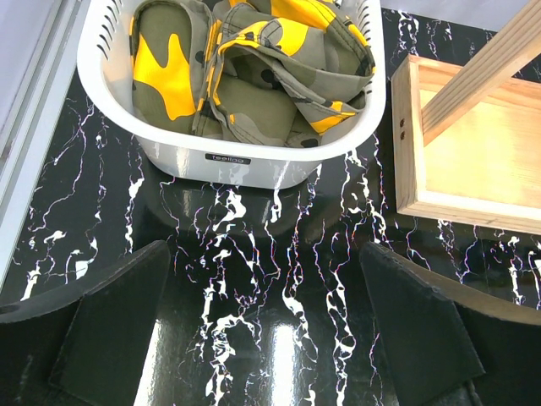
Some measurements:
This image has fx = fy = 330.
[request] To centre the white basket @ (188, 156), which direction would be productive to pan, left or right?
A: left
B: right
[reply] A: left
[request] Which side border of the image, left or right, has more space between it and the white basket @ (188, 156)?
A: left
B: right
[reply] B: right
